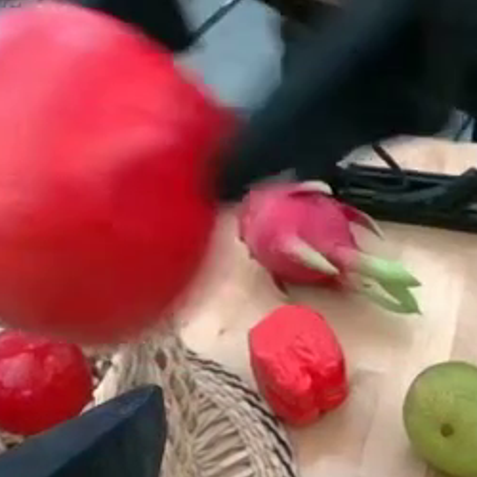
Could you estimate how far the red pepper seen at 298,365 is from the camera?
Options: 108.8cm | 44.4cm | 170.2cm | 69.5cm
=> 44.4cm
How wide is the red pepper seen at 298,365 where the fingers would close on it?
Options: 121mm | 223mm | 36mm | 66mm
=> 66mm
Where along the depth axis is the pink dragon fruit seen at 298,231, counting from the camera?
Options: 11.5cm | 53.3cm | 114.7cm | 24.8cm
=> 53.3cm
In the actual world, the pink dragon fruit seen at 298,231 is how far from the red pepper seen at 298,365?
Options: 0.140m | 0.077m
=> 0.140m
